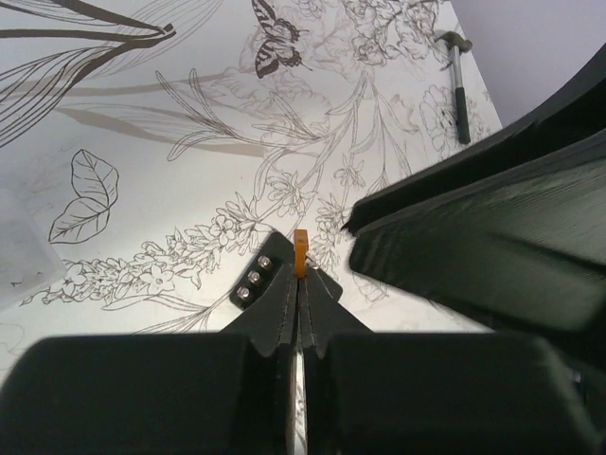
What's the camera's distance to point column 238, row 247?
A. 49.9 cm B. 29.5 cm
B. 29.5 cm
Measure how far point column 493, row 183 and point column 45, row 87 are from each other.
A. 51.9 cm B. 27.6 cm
B. 27.6 cm
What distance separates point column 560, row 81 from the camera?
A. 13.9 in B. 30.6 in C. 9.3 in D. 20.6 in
D. 20.6 in
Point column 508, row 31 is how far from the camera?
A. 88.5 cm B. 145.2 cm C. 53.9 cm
C. 53.9 cm
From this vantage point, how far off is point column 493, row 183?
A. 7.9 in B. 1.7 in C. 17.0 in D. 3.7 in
D. 3.7 in
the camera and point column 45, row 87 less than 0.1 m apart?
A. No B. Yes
A. No
